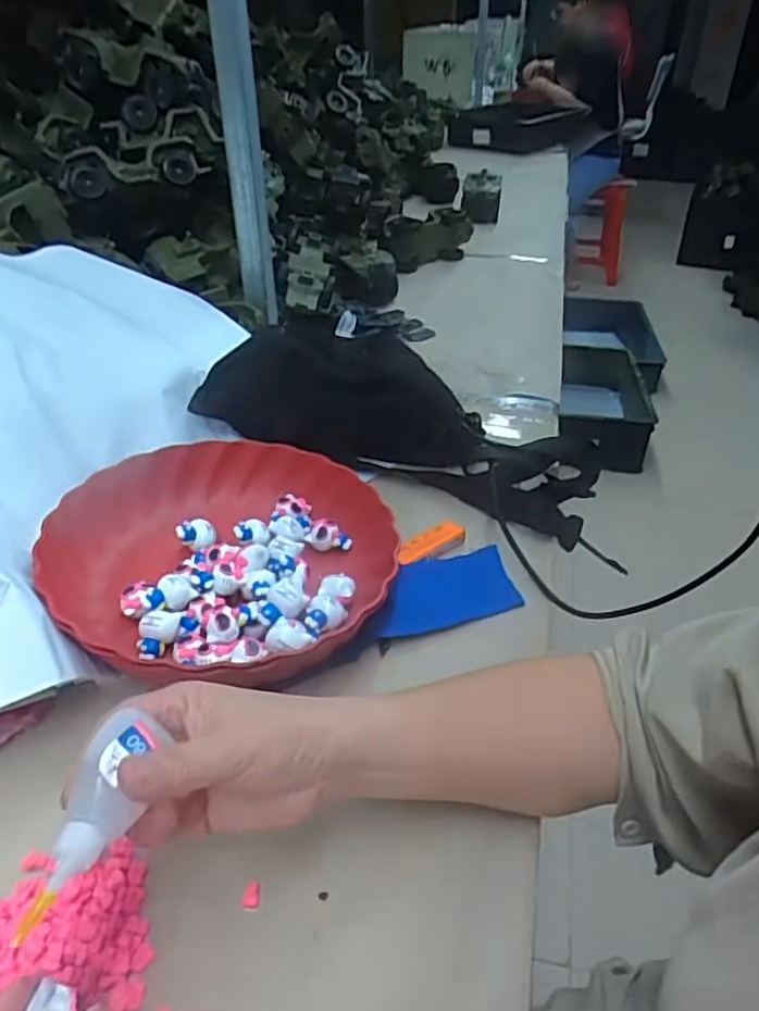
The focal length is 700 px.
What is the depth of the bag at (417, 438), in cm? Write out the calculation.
Edge pixels: (193, 412), (616, 563)
Actual span: about 42.1 cm
Span in the image = sqrt((616 - 193)^2 + (563 - 412)^2) = 449 px
Depth = focal length * actual span / span in the image = 700 * 42.1 / 449 = 65.6 cm
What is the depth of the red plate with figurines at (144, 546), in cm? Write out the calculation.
Edge pixels: (32, 563), (396, 563)
Actual span: about 26.6 cm
Span in the image = 396 - 32 = 364 px
Depth = focal length * actual span / span in the image = 700 * 26.6 / 364 = 51.2 cm
